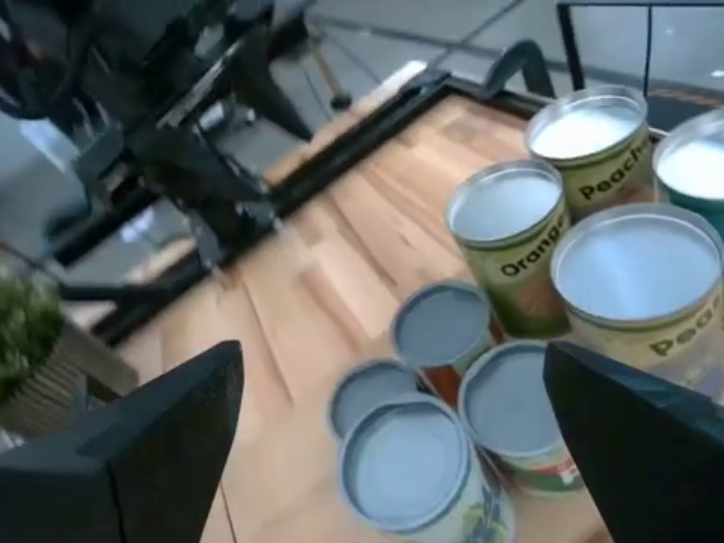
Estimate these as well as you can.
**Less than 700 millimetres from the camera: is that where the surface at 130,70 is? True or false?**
true

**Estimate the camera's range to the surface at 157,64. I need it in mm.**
314 millimetres

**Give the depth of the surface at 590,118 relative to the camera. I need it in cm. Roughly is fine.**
30 centimetres

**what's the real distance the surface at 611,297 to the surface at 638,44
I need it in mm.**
2385 millimetres

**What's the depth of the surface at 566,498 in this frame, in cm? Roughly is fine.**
26 centimetres

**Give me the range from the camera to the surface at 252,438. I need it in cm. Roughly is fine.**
39 centimetres

